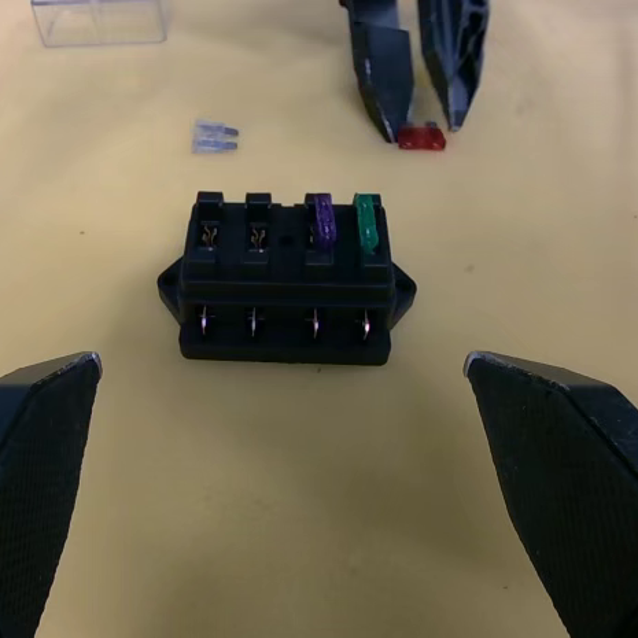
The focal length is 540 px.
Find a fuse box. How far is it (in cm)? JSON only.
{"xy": [287, 279], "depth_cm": 15.5}
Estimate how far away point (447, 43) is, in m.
0.21
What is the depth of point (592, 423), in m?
0.07
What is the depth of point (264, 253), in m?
0.16
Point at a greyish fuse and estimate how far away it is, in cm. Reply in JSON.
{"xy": [216, 135], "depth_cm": 23.7}
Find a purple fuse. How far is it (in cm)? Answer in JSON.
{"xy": [319, 221], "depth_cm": 15.8}
